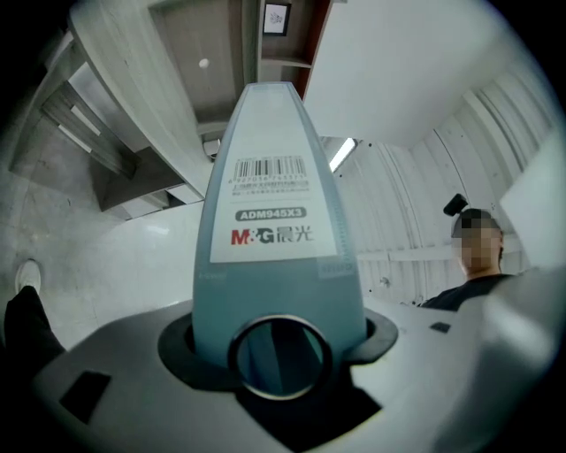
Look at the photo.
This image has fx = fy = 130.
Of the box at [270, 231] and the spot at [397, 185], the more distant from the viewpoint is the spot at [397, 185].
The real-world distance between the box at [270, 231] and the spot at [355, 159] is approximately nine feet.
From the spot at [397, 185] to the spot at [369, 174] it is two feet.
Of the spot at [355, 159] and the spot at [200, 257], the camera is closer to the spot at [200, 257].
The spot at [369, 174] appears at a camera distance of seven feet.
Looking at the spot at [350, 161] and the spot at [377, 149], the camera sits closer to the spot at [377, 149].
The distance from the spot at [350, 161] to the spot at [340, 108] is six feet.
